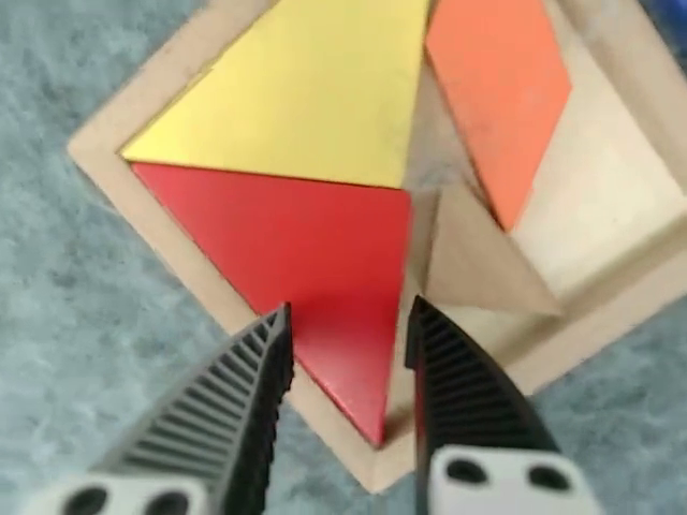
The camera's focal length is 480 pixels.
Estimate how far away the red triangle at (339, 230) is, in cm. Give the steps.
True size ≈ 4.4 cm
Endpoints: (252, 307), (387, 189)
Size in pixels = √((387 - 252)² + (307 - 189)²) = 179 px
Depth = focal length × true size / size in pixels = 480 × 4.4 / 179 = 11.8 cm
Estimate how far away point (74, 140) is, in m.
0.114
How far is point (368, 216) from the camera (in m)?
0.113
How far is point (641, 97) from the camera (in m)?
0.105
